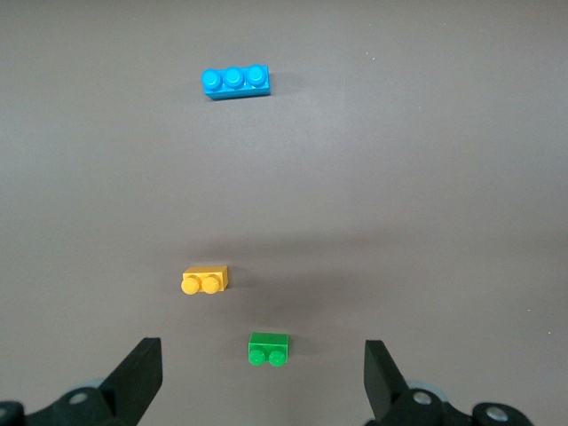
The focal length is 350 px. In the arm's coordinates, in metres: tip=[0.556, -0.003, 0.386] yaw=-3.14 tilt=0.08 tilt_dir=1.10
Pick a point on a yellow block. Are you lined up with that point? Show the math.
Yellow block: pixel (209, 280)
Going straight down, the gripper lands at: (289, 215)
Offset right in the picture ~ -0.121 m
Offset up in the picture ~ -0.088 m
Picture right, in the arm's axes = (cos(yaw), sin(yaw)) = (cos(-3.14), sin(-3.14)) = (-1.000, -0.002)
Picture up, in the arm's axes = (-sin(yaw), cos(yaw)) = (0.002, -1.000)
Move = offset right * picture right + offset up * picture up = -0.121 * (-1.000, -0.002) + (-0.088) * (0.002, -1.000) = (0.121, 0.088) m
Goal = tip + move = (0.556, -0.003) + (0.121, 0.088) = (0.677, 0.085) m
Length of the move = sqrt(0.121**2 + 0.088**2) = 0.150 m
Lined up (within 0.02 m)? 0.150 >= 0.02, so no
